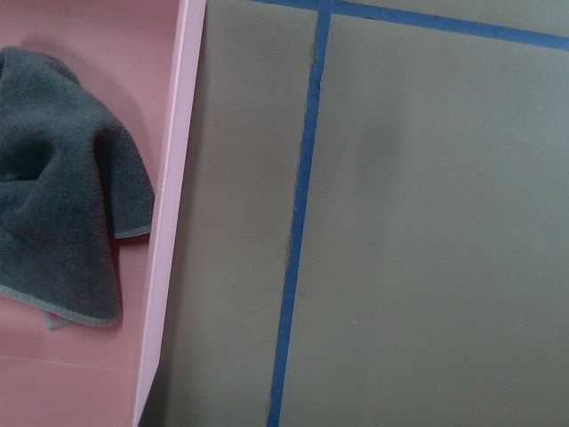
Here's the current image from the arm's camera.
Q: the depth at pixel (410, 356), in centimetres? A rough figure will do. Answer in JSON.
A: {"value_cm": 34}
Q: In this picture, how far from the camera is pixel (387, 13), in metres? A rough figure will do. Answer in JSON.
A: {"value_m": 0.32}
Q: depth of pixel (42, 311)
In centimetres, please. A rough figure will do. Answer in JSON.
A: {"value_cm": 31}
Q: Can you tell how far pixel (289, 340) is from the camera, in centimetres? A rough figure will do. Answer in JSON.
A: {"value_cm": 33}
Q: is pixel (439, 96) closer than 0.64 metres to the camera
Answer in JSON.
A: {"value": true}
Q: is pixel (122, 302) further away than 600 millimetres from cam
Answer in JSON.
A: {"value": false}
